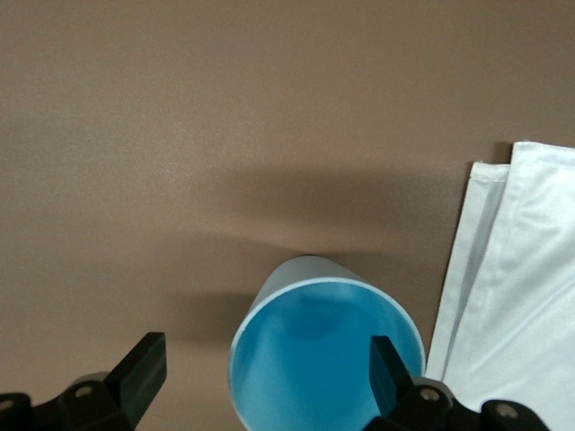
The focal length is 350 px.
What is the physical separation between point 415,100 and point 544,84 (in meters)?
0.077

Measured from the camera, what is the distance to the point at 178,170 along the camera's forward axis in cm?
20.4

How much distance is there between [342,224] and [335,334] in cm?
6.8

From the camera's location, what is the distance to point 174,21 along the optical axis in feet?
0.636

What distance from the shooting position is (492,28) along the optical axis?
0.653 feet

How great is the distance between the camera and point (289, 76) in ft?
0.654

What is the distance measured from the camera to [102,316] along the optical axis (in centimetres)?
21.3

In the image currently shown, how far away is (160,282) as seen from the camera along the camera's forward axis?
0.212 metres

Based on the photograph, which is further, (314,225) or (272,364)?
(314,225)

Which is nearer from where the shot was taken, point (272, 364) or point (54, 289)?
point (272, 364)

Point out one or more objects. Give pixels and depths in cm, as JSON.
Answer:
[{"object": "cup", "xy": [325, 355], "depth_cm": 20.0}, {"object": "cloth", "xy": [517, 296], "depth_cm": 21.6}]

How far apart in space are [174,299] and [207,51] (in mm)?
147

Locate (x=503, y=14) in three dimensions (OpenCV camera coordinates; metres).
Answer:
(0.123, -0.118, 0.199)

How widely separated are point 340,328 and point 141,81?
0.187 meters

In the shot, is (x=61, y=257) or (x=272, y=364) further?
(x=61, y=257)

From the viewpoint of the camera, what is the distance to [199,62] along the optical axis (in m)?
0.197

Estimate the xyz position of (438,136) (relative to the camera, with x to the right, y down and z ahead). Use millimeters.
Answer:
(88, -49, 206)

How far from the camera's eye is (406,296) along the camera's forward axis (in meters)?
0.217
